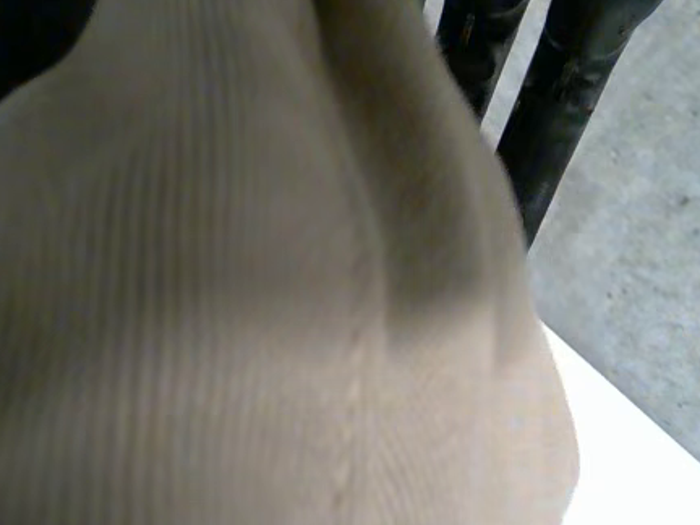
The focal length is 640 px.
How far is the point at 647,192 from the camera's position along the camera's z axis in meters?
0.570

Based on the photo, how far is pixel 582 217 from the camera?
0.594 m

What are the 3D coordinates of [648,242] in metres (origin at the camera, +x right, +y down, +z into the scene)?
(0.252, -0.017, 0.567)

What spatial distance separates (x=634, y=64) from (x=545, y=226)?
0.156 meters

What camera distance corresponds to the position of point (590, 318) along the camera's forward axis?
0.586 meters

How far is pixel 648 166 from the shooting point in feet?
1.872

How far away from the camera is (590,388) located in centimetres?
51.0

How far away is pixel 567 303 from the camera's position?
59.5 cm

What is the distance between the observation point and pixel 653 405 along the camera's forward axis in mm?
557

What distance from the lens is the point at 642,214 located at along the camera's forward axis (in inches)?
22.48

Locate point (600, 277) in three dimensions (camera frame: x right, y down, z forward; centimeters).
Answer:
(21.8, 1.4, 58.3)

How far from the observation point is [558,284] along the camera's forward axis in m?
0.600

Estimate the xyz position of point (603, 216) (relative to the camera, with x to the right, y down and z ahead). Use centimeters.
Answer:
(22.2, -4.0, 58.6)
